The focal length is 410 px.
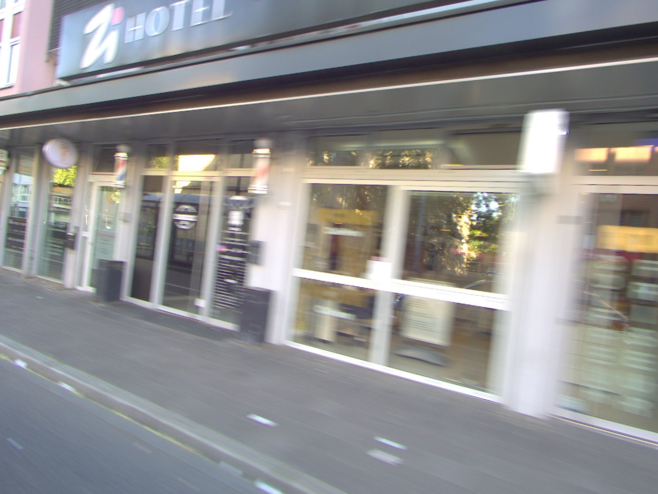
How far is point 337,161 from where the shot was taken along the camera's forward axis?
259 inches

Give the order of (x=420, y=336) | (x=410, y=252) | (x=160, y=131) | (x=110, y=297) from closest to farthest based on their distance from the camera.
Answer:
1. (x=420, y=336)
2. (x=160, y=131)
3. (x=110, y=297)
4. (x=410, y=252)

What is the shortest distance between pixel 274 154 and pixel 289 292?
6.39ft

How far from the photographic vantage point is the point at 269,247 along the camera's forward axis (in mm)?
5853

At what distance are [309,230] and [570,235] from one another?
3273mm

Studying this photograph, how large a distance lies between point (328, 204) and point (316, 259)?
0.95m

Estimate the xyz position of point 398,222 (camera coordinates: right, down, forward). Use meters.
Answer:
(0.85, -0.29, 5.00)

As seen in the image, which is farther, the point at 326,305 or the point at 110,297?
the point at 110,297

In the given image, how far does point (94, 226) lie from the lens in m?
8.11

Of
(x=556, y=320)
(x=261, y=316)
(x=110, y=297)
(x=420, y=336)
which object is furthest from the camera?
(x=110, y=297)

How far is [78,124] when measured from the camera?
6.78 metres

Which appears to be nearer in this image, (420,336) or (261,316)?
(261,316)

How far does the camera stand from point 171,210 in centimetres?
705

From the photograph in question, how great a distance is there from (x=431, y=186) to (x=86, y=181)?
714 cm

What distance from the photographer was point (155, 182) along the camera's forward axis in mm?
7292

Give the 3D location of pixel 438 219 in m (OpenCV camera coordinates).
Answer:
(2.82, -0.68, 10.53)

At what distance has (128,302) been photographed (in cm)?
740

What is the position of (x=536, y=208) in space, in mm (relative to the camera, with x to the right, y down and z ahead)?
(2141, -380, 4255)

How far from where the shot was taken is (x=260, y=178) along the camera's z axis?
5.70 meters

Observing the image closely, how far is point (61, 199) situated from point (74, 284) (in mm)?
3215

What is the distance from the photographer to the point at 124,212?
24.6ft

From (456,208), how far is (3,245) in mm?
11295

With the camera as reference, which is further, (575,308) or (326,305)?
(326,305)
